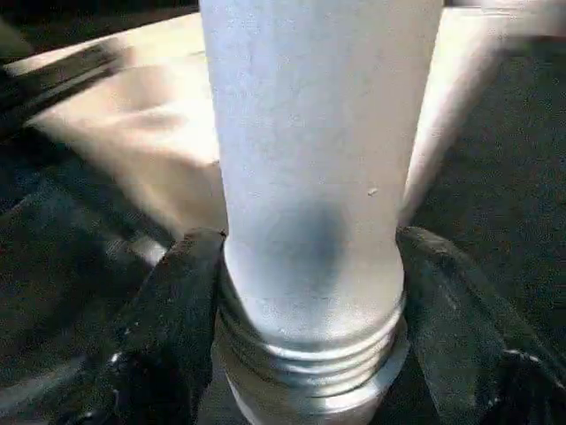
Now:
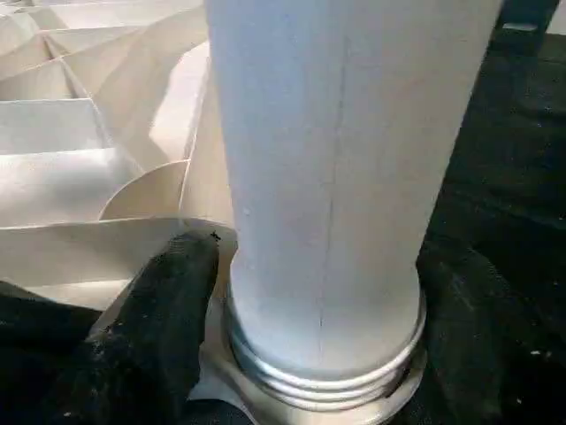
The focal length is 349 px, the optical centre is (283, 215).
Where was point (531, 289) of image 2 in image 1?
out of view
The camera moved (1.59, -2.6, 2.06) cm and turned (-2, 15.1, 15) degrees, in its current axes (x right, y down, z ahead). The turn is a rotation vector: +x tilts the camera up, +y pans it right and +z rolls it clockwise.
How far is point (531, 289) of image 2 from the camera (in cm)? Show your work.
In image 1: out of view, so can't triangulate
Estimated depth ~ 17.4 cm
